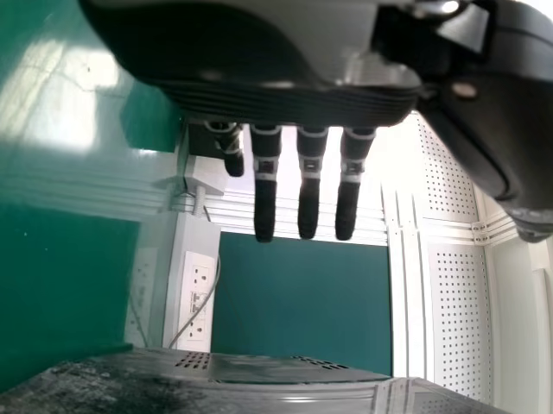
the surface at <471, 391> observed depth: 76 cm
the surface at <59, 33> observed depth: 14 cm
the surface at <335, 342> observed depth: 73 cm
